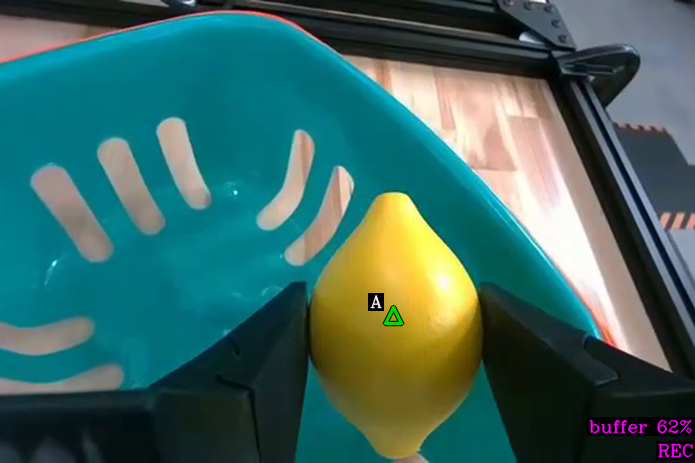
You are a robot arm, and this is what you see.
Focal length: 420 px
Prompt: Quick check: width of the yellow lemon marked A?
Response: 4.3 cm

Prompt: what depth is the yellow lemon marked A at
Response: 8.6 cm

